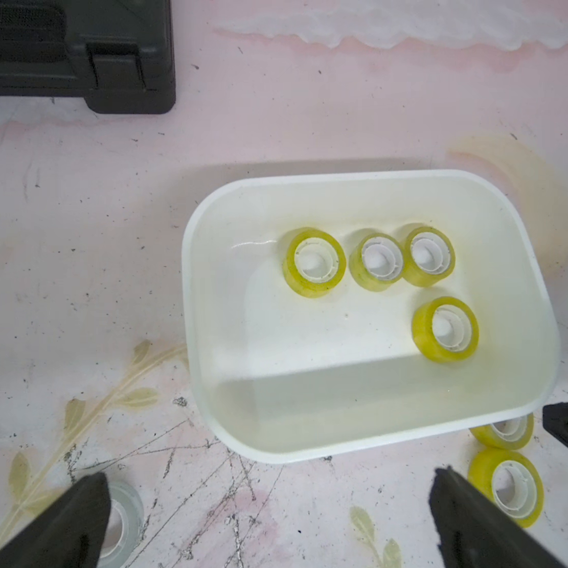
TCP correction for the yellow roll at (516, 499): 18.2 cm right, 15.1 cm down
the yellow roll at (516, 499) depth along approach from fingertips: 10.2 cm
